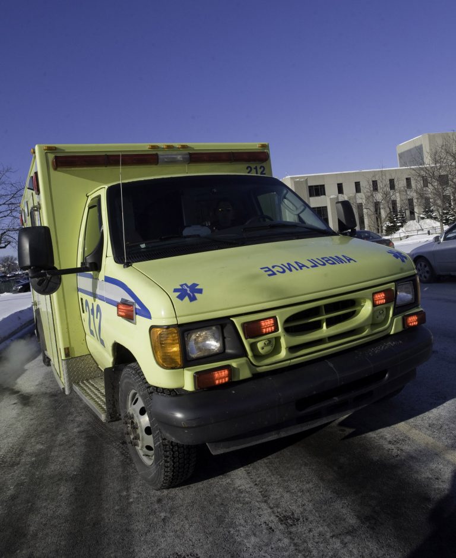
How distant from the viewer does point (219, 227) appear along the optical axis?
3.99 m

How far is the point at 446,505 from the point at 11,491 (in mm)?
2966

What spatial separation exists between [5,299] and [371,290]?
2647cm

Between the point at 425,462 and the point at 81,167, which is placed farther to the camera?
the point at 81,167

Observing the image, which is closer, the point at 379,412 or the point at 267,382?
the point at 267,382

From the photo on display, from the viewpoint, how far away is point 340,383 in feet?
9.73

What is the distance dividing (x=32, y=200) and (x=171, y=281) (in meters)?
3.40

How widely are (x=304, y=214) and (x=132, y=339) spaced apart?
81.8 inches

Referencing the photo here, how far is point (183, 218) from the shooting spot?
3.97 m

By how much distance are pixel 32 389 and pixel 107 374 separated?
3.37m

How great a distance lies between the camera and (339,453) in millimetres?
3492

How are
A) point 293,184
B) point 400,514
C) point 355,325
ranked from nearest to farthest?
point 400,514 < point 355,325 < point 293,184

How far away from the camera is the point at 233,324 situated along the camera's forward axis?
9.22 feet

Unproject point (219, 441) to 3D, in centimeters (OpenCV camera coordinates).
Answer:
(-5, 95, 279)

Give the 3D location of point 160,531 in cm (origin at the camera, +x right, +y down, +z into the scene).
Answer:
(-40, 149, 281)

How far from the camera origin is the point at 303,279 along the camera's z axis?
3.03 metres

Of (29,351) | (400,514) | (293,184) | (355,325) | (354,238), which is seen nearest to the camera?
(400,514)

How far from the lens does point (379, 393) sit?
3.24m

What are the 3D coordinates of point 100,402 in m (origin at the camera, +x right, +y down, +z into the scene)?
(-1.08, 1.04, 4.02)

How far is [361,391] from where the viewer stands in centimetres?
311

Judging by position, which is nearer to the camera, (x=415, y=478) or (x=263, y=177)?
(x=415, y=478)

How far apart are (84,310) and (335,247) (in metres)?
2.43

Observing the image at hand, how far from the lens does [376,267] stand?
10.9 feet
